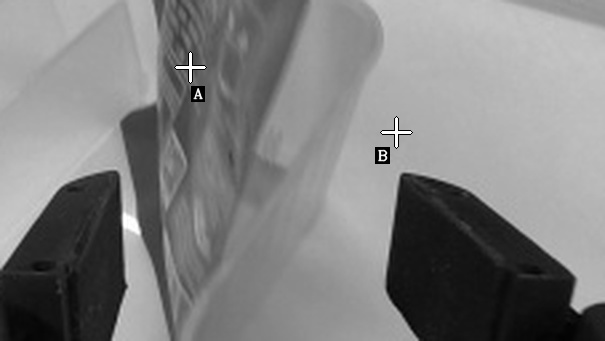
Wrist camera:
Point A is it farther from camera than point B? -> Nope.
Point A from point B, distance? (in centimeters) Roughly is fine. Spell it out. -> Fourteen centimetres.
